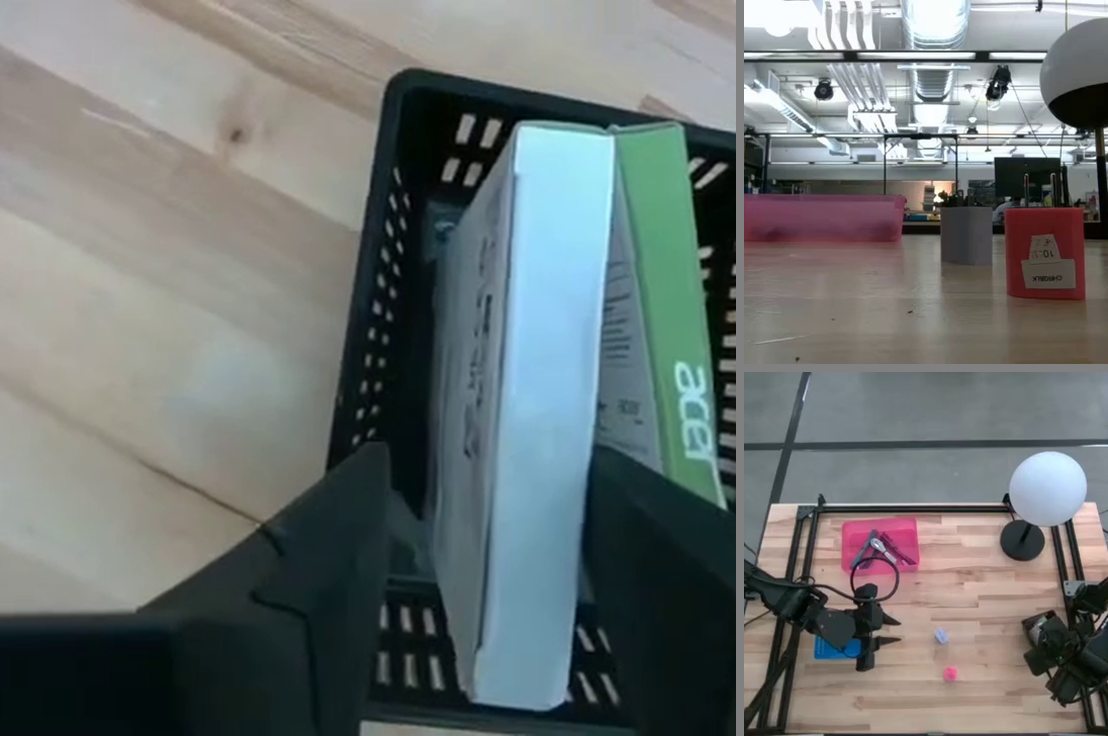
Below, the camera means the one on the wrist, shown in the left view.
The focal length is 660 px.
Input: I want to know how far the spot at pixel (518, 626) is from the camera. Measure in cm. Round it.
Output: approx. 10 centimetres
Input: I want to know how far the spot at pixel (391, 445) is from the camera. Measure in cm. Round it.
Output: approx. 21 centimetres
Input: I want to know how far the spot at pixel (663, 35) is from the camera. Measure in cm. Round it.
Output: approx. 21 centimetres
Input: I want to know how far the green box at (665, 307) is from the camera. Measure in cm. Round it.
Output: approx. 12 centimetres
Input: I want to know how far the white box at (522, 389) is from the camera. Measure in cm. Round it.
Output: approx. 9 centimetres
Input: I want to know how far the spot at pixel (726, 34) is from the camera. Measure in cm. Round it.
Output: approx. 21 centimetres
